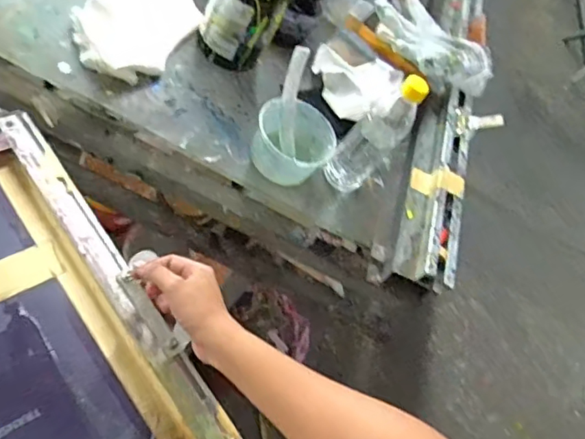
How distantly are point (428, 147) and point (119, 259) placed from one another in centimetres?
59.9

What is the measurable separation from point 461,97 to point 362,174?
14.66 inches

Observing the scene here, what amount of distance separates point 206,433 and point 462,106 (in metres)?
0.80

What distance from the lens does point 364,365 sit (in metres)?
1.67

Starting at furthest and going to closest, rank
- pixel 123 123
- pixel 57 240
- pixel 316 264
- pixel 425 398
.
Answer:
pixel 425 398
pixel 316 264
pixel 123 123
pixel 57 240

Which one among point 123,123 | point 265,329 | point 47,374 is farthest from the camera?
point 265,329

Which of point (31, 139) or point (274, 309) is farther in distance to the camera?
point (274, 309)

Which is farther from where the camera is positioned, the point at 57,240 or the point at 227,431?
the point at 57,240

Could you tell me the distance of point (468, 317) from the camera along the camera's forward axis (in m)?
2.04

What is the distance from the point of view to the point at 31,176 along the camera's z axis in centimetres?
68.3

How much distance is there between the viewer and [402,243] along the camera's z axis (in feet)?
2.78

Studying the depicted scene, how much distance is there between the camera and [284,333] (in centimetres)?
139.1

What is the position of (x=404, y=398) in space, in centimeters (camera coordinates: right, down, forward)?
(35.5, 56.9, 173.6)

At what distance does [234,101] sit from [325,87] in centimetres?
18.1

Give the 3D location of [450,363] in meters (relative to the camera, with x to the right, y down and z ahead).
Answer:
(0.547, 0.496, 1.885)

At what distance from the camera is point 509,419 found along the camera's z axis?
186.3 cm

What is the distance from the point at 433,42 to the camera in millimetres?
1050

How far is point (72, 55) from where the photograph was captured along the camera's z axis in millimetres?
768

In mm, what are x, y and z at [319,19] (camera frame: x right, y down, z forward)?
(52, -378, 1036)

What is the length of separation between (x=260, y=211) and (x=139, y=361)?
296 mm

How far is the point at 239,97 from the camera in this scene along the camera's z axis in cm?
87.1

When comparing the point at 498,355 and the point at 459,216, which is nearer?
the point at 459,216

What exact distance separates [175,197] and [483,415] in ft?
4.89
